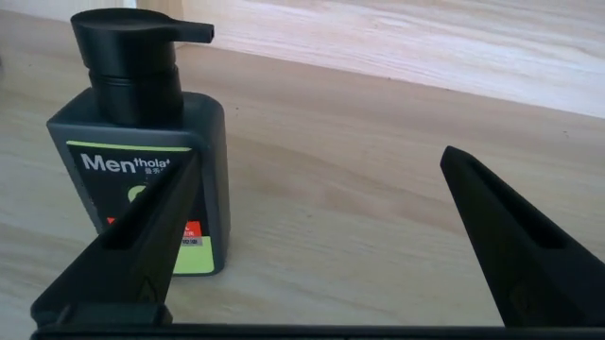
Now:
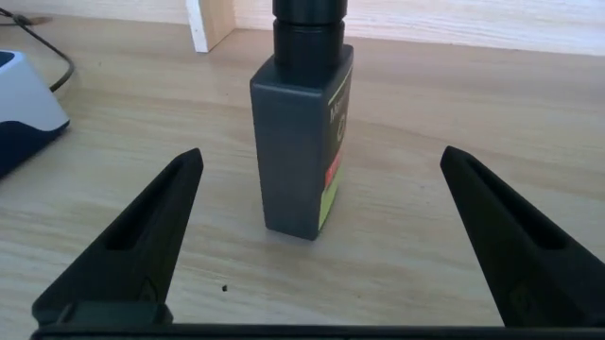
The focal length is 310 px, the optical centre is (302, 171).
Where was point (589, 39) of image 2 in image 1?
[510, 86]
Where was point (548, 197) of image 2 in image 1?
[428, 234]
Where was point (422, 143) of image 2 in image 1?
[326, 171]
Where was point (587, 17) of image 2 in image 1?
[508, 67]
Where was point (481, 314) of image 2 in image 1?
out of view
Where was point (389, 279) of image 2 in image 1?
[242, 306]
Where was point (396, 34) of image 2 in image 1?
[339, 64]
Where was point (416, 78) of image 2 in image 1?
[343, 108]
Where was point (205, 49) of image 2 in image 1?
hidden
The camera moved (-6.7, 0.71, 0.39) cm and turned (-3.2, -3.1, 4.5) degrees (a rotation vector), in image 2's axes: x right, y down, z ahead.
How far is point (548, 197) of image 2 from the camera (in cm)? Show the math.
In image 1: (428, 234)
Lens distortion: small
Corrected for the turn = (428, 234) rotated by (3.2, 3.1, -4.5) degrees = (451, 207)
Parallax in x = 451 - 548 = -97 px
Pixels from centre = 451 - 302 = 149 px
Depth = (focal length · move right - pixels from centre · move ahead) / parallax = (310 · (-6.7) - 149 · 0.39) / (-97) = (-2077 - 58.11) / (-97) = -2135.11 / (-97) = 22.0 cm
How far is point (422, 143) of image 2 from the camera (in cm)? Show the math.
In image 1: (326, 171)
Lens distortion: small
Corrected for the turn = (326, 171) rotated by (3.2, 3.1, -4.5) degrees = (342, 151)
Parallax in x = 342 - 422 = -80 px
Pixels from centre = 342 - 302 = 40 px
Depth = (focal length · move right - pixels from centre · move ahead) / parallax = (310 · (-6.7) - 40 · 0.39) / (-80) = (-2077 - 15.6) / (-80) = -2092.6 / (-80) = 26.2 cm
